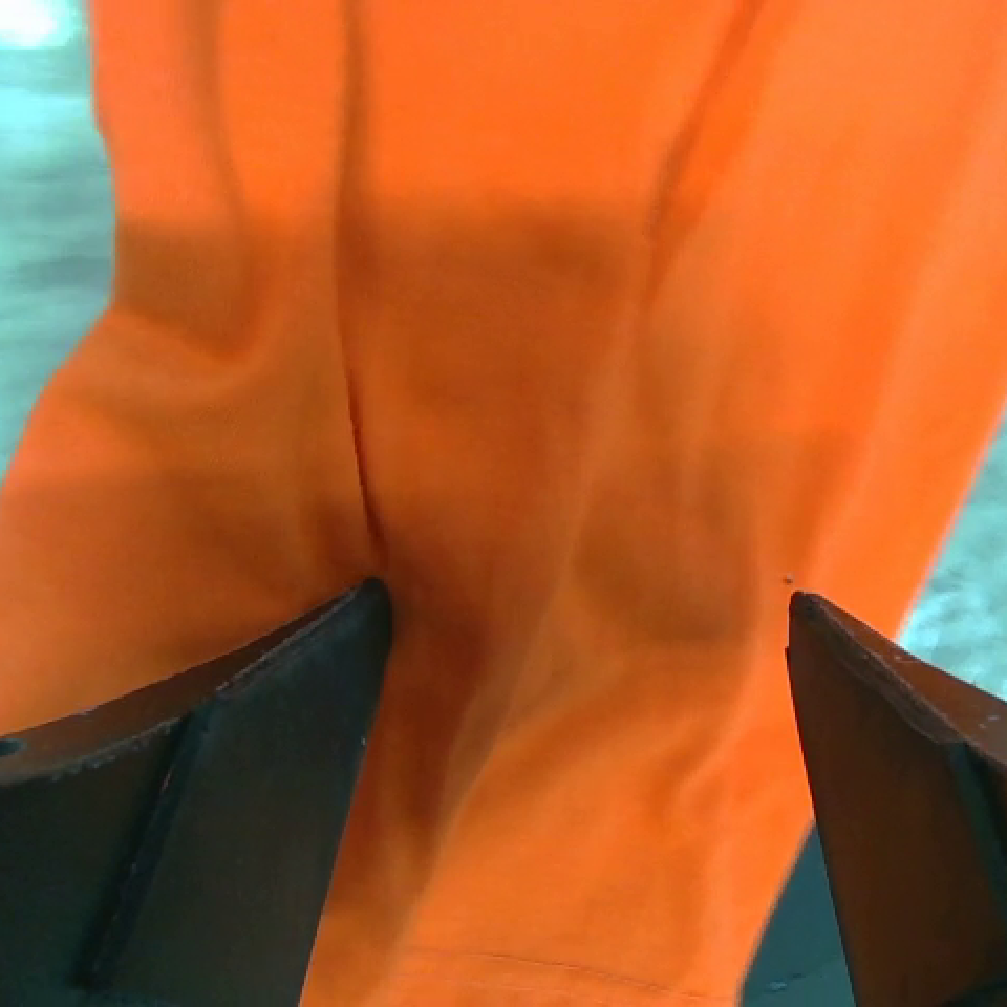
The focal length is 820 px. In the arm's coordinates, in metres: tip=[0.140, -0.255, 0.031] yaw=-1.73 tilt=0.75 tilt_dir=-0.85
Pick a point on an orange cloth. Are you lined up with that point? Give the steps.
Orange cloth: pixel (607, 324)
Going straight down, the gripper lands at: (544, 575)
Gap right in the image ≈ 0.015 m
Gap up in the image ≈ 0.048 m
Image right, in the arm's axes = (cos(yaw), sin(yaw)) = (cos(-1.73), sin(-1.73)) = (-0.159, -0.987)
Image up, in the arm's axes = (-sin(yaw), cos(yaw)) = (0.987, -0.159)
Move = gap right × image right + gap up × image up = 0.015 × (-0.159, -0.987) + 0.048 × (0.987, -0.159) = (0.045, -0.022) m
Goal = tip + move = (0.140, -0.255) + (0.045, -0.022) = (0.185, -0.277) m
Length of the move = √(0.045² + (-0.022)²) = 0.050 m
Lined up (within 0.02 m)? 0.050 ≥ 0.02, so no
